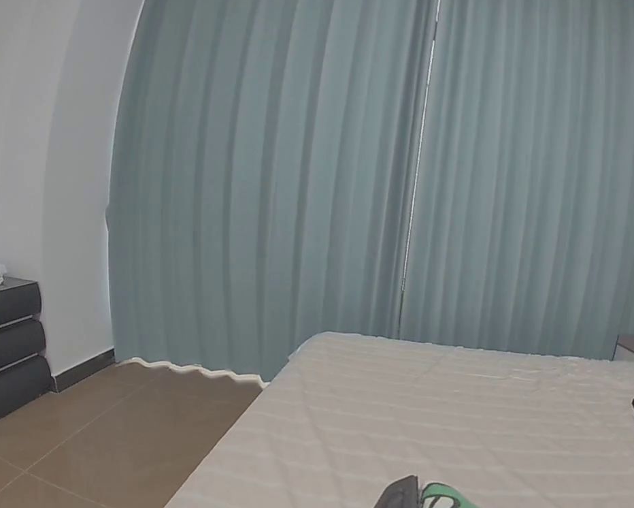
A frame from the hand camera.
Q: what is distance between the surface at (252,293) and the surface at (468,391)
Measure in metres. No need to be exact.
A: Straight line: 1.2 m.
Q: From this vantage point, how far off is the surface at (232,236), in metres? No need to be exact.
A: It's about 1.9 m away.
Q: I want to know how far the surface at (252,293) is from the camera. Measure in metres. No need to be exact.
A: About 1.9 m.
